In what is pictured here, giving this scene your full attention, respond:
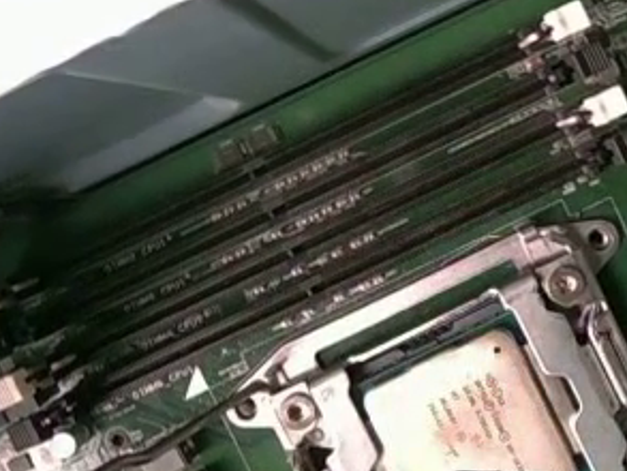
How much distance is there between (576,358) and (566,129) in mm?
53

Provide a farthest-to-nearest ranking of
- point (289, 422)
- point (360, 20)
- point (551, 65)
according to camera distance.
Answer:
point (289, 422)
point (551, 65)
point (360, 20)

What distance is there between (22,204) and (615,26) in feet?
0.479

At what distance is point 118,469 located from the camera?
0.218m

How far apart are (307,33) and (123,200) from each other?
0.279 ft

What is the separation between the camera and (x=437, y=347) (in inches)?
7.85

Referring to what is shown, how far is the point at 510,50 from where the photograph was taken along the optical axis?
0.190 meters

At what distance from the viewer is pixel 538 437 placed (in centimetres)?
19.6

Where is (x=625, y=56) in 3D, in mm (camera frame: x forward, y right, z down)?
(189, 74, -42)

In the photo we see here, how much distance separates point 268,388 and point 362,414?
2.4 centimetres

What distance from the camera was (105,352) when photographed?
0.708 ft

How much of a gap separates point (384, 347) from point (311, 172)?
0.045m

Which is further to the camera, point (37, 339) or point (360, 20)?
point (37, 339)

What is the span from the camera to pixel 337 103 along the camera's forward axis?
20.0 cm

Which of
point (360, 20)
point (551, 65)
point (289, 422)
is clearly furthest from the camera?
point (289, 422)

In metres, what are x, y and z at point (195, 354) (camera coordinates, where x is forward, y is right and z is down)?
(0.213, -0.027, 0.028)

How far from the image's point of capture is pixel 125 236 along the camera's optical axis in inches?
8.33

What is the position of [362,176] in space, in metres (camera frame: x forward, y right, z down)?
(0.200, 0.012, -0.014)

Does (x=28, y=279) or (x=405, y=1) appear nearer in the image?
(x=405, y=1)

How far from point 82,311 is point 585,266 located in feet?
0.394

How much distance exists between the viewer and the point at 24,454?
0.223 m

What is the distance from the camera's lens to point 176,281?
0.211 meters

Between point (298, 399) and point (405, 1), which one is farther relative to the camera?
point (298, 399)
